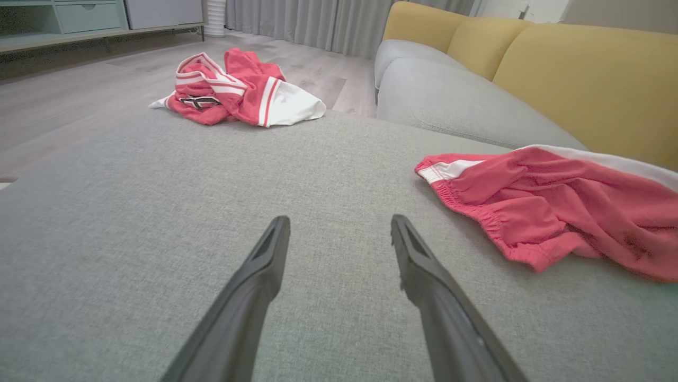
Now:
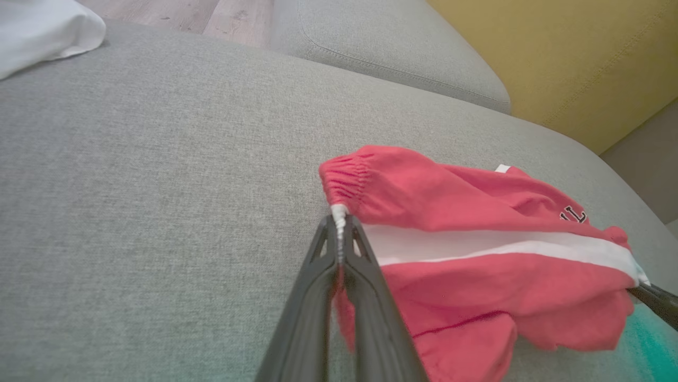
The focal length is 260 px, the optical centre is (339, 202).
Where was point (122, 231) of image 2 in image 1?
[364, 183]
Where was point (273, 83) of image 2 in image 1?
[413, 136]
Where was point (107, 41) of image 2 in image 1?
[324, 114]
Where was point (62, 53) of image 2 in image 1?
[310, 117]
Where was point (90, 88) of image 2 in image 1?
[329, 132]
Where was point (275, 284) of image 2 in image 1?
[439, 215]
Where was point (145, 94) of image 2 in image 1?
[353, 136]
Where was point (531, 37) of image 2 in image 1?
[614, 112]
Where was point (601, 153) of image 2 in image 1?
out of view
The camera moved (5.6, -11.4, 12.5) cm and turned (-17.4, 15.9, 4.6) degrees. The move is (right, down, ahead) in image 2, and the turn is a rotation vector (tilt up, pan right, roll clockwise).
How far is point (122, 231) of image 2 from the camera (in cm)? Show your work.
Match in image 1: (364, 183)
Lens distortion: too large to triangulate
Depth by eye ≈ 12.6 cm
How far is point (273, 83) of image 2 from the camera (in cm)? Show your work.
Match in image 1: (413, 136)
Lens distortion: small
Corrected for the turn = (413, 136) rotated by (17.4, -15.9, -4.6) degrees = (334, 43)
Disparity in x = 334 − 273 = 61 px
Pixels from centre = 334 − 339 = -5 px
Depth = (focal length × move right − pixels from centre × move ahead) ÷ disparity = (260 × 5.6 − (-5) × 12.5) ÷ 61 = (1456 − (-62.5)) ÷ 61 = 1518.5 ÷ 61 = 24.9 cm
